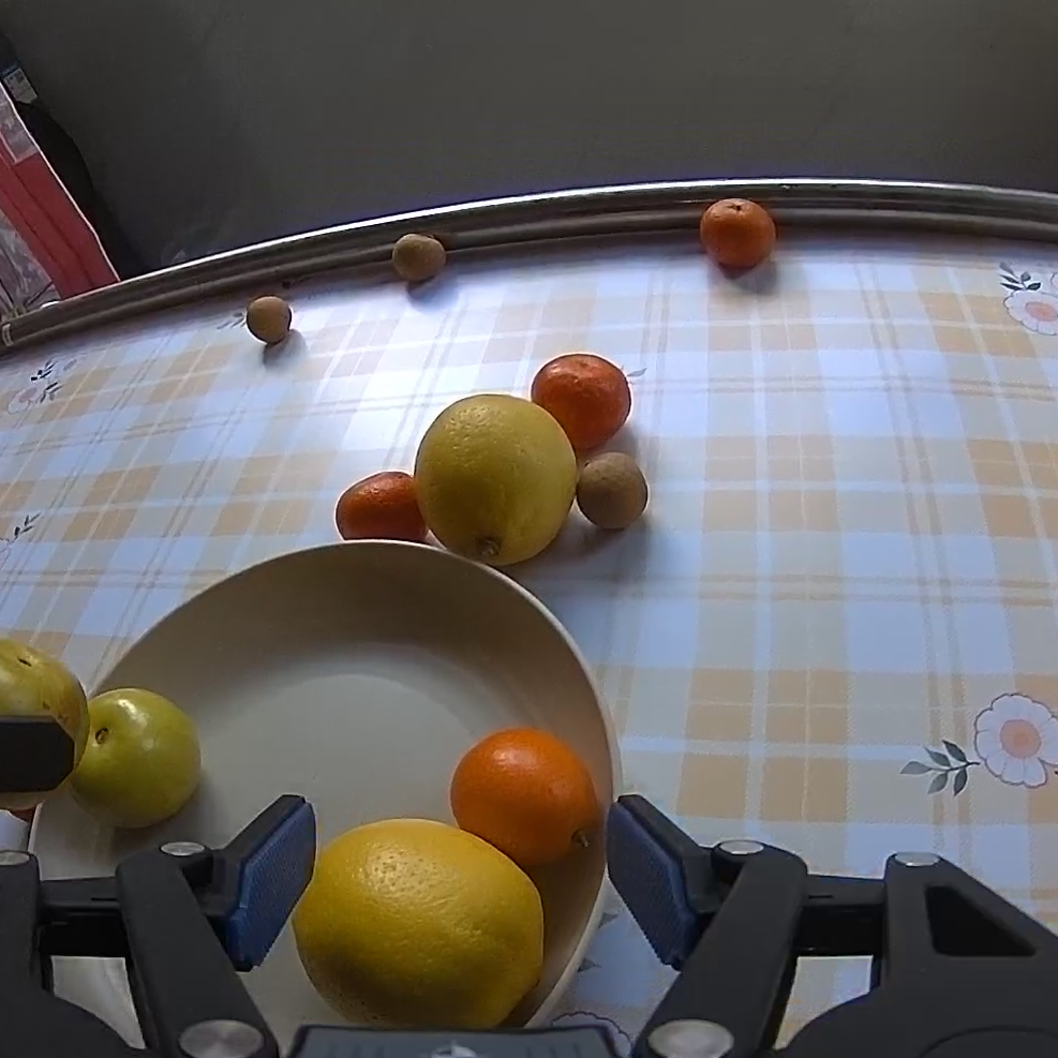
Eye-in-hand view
<question>From the middle of the image, which direction, right or left, should a sideways sweep go so that it meets the tangerine near (736, 229) on its way to the border?</question>
<answer>right</answer>
<question>In a photo editor, should I drag the small brown fruit near (611, 489) left or right to bring it horizontally closer to the yellow-green fruit near (5, 696)?</question>
<answer>left</answer>
